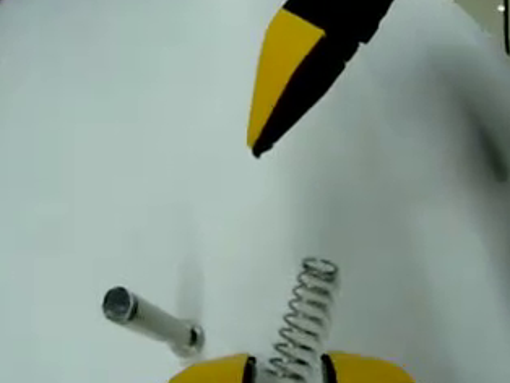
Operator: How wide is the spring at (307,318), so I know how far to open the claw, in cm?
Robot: About 1.8 centimeters across.
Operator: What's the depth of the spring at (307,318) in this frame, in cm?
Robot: Around 13.6 centimeters.
